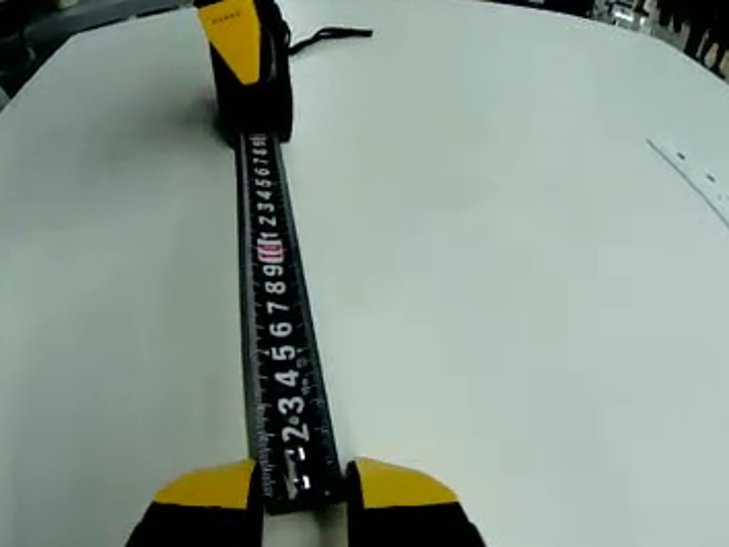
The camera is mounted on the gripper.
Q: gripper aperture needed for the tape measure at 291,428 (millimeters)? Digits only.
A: 24
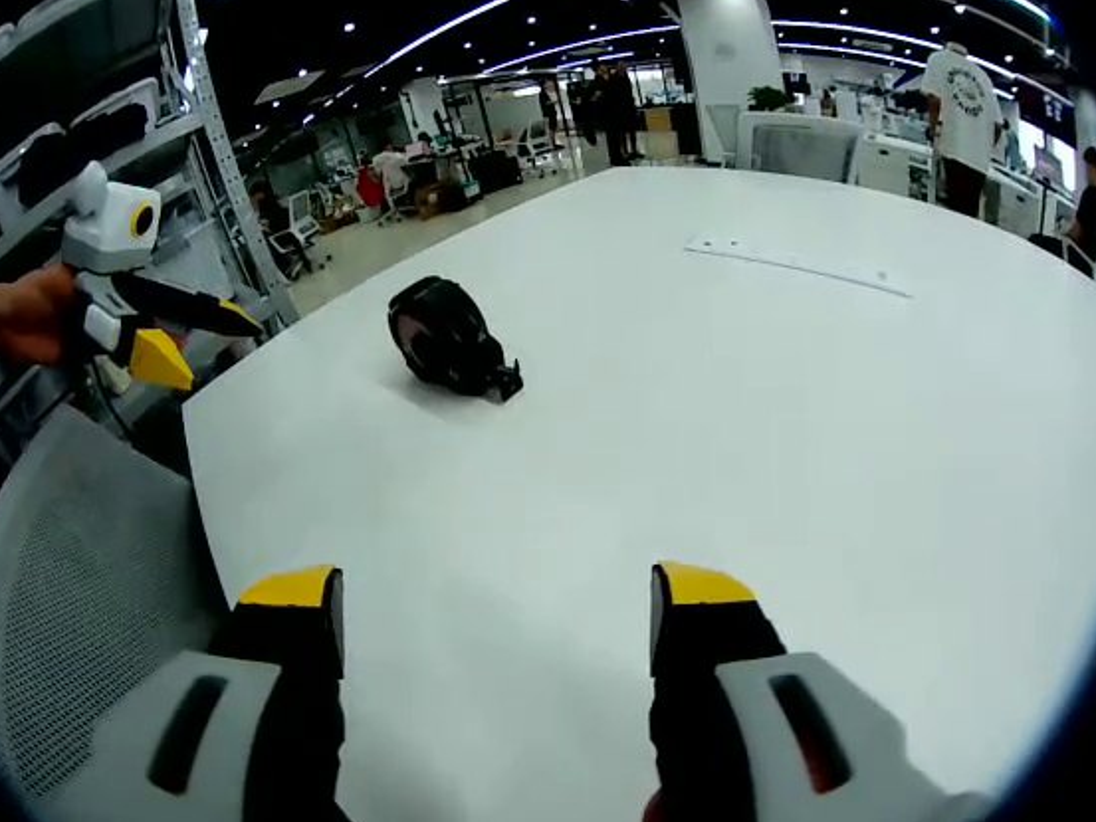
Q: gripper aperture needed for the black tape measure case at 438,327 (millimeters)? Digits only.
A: 101
